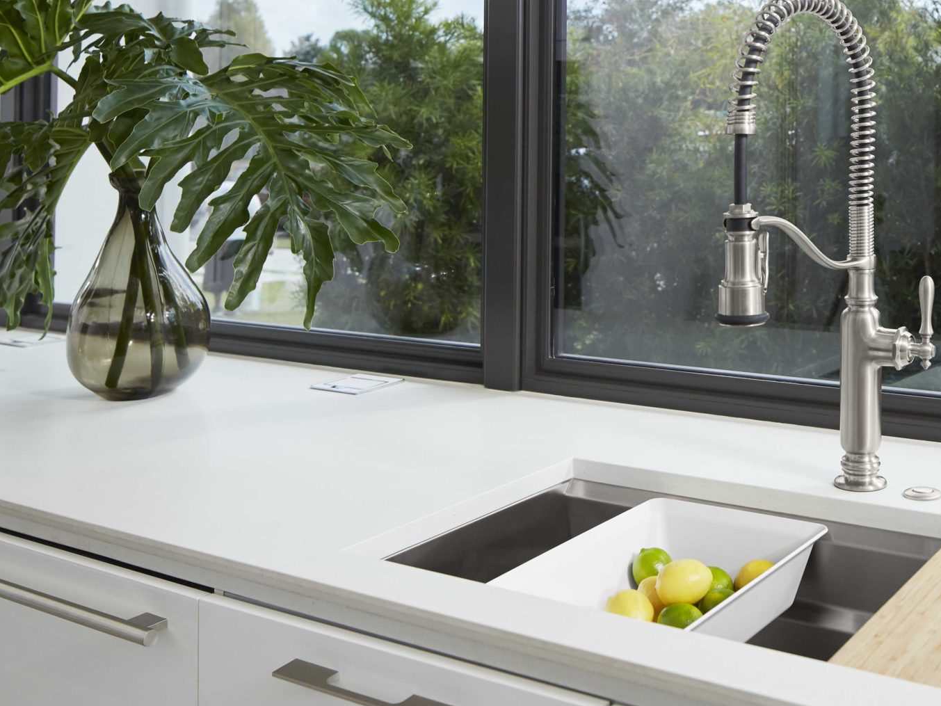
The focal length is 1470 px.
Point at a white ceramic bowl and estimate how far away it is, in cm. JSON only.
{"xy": [681, 540], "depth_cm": 169.8}
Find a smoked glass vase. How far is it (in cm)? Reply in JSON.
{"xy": [136, 311], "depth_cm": 211.0}
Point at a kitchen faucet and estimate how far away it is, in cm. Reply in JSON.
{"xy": [859, 260], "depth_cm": 164.2}
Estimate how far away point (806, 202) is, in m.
2.002
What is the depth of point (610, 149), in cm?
219.4
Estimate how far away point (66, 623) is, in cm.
154.1
